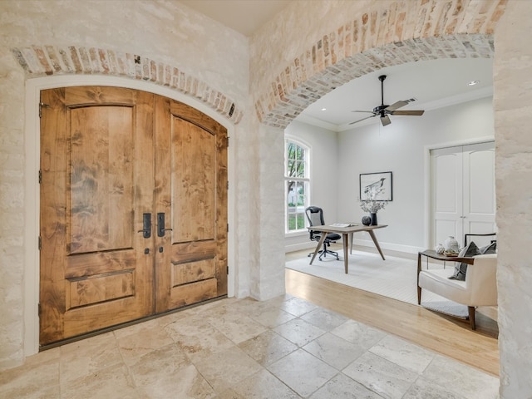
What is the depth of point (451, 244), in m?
2.965
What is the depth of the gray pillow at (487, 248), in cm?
268.9
